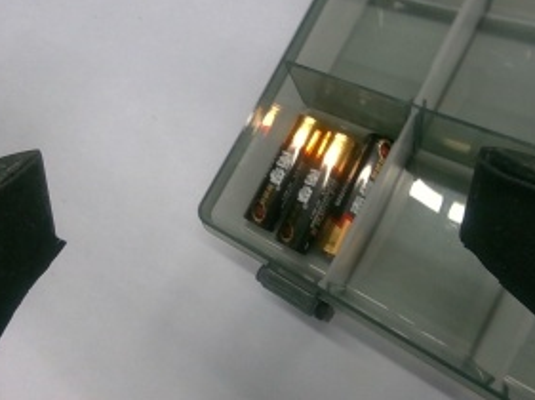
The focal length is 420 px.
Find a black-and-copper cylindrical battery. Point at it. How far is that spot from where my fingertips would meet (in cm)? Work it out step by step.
Where the fingertips would meet: at (258, 195), depth ≈ 11.2 cm
Black-and-copper cylindrical battery: at (263, 210), depth ≈ 16.5 cm
Forward = object depth - fingertip depth = 16.5 - 11.2 = 5.3 cm
Right of the fingertips ≈ 0.6 cm
Down from the fingertips ≈ 0.9 cm
Distance = sqrt(forward^2 + right^2 + down^2) = sqrt(5.3^2 + 0.6^2 + 0.9^2) = 5.4 cm
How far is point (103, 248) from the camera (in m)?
0.206
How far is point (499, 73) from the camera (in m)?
0.160
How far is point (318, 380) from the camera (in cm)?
15.4
